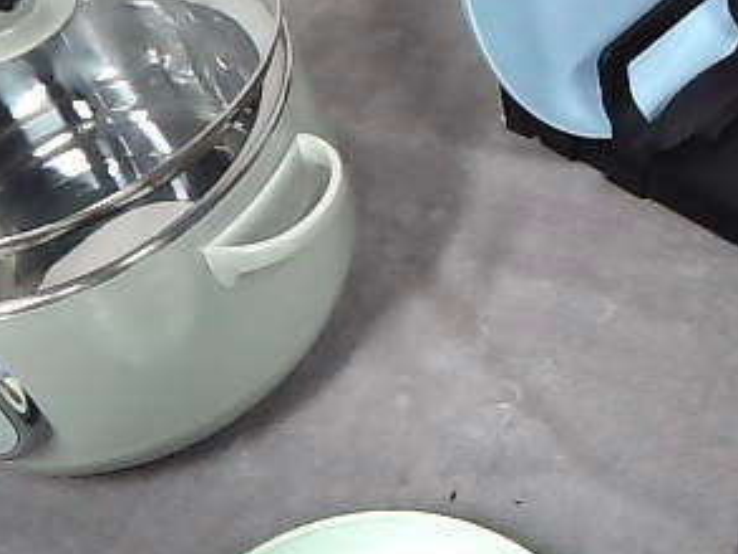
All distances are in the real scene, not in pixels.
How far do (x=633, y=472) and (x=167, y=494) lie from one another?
209 mm

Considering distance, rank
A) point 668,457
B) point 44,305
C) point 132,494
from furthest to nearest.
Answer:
point 132,494 → point 668,457 → point 44,305

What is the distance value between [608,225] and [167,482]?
0.249 meters

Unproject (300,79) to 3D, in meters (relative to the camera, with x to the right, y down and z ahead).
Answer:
(-0.030, -0.088, 0.506)

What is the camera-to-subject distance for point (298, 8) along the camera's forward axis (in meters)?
0.750

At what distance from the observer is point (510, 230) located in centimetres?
58.3

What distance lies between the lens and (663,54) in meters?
0.590

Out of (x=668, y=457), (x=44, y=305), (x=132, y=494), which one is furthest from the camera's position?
(x=132, y=494)

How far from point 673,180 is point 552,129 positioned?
0.076 m

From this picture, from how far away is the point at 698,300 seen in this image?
53.0cm

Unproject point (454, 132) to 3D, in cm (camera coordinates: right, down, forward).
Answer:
(4.8, -8.1, 64.0)

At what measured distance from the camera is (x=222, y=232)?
45.5cm

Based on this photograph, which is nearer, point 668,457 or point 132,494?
point 668,457

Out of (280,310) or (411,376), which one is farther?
(411,376)

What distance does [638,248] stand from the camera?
558mm

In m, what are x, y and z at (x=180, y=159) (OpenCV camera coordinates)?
(-0.075, -0.047, 0.450)

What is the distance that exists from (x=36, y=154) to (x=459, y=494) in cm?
27.6

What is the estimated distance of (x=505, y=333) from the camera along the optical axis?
542 mm

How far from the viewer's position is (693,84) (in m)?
0.589

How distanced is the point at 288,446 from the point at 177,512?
0.058 metres

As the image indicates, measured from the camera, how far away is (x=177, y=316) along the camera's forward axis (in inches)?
18.05

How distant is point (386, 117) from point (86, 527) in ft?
0.941
